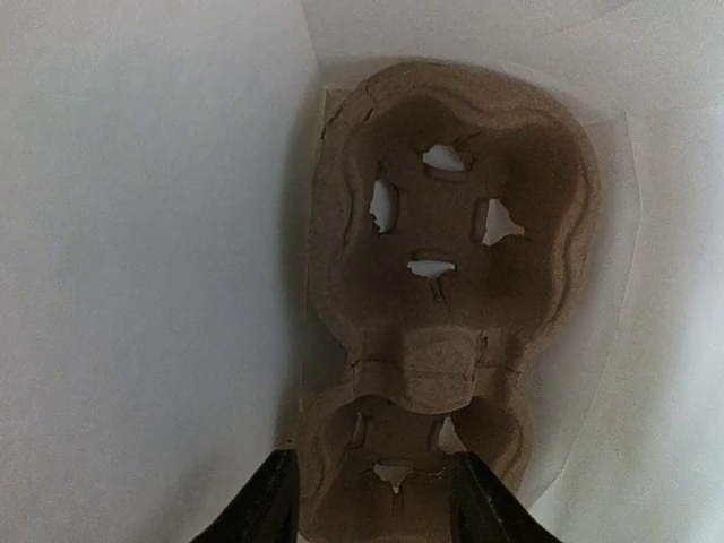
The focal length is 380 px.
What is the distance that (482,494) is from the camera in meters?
0.07

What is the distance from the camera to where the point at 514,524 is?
0.06 m

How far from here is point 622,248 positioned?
120 millimetres

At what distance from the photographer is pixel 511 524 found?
5.9cm

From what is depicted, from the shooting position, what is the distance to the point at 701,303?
0.568 feet
